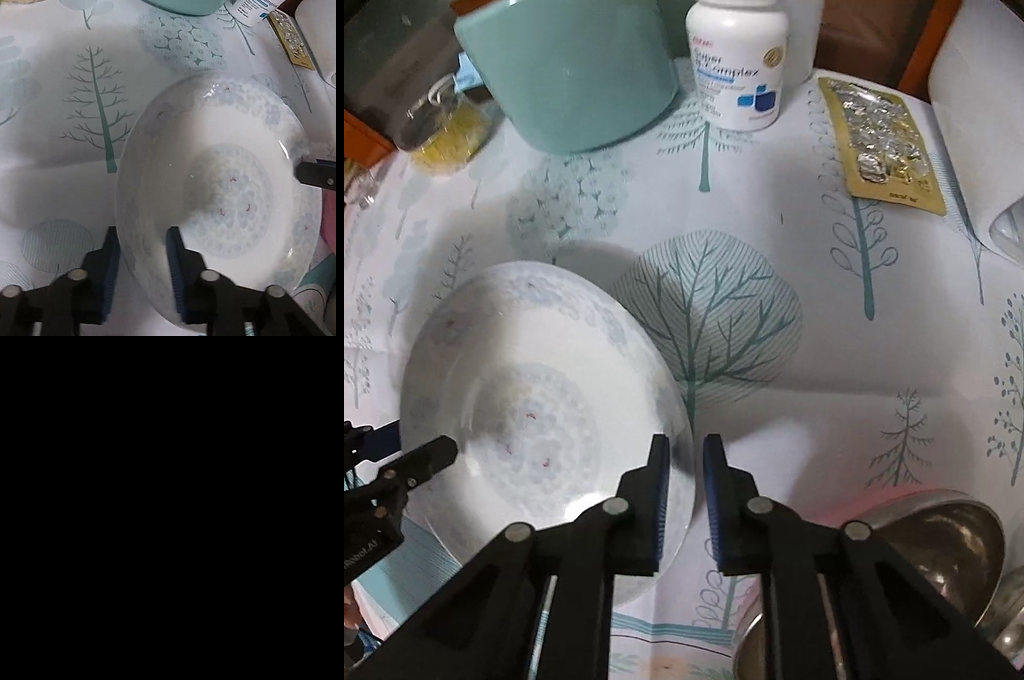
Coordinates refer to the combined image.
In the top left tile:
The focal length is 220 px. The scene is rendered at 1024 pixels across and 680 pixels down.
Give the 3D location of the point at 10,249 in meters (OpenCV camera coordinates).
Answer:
(-0.086, 0.045, 0.094)

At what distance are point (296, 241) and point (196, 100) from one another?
0.473 ft

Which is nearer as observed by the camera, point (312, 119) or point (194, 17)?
point (194, 17)

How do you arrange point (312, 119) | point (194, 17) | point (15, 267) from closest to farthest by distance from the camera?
point (15, 267)
point (194, 17)
point (312, 119)

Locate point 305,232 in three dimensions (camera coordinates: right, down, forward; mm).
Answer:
(123, 54, 162)

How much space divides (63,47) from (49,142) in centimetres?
7.2

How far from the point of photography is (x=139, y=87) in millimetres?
140

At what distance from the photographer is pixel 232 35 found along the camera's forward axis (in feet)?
0.630

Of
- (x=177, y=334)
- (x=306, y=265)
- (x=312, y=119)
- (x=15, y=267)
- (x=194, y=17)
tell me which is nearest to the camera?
(x=15, y=267)

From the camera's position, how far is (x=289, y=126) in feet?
0.530

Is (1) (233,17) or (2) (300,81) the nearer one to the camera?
(1) (233,17)

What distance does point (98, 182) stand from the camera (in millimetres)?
120

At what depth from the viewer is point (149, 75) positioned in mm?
145

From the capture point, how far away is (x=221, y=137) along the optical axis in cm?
15.7

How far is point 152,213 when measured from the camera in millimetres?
124

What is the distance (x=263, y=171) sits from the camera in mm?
170

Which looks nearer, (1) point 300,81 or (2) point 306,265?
(2) point 306,265

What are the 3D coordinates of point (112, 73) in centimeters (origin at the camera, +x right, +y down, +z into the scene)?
(-3.5, -6.3, 13.5)

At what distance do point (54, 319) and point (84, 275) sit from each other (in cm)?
2.2

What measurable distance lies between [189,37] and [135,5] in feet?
0.184

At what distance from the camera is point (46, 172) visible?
110 millimetres

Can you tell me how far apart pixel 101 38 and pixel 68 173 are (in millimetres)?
101

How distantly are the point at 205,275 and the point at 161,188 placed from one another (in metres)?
0.065
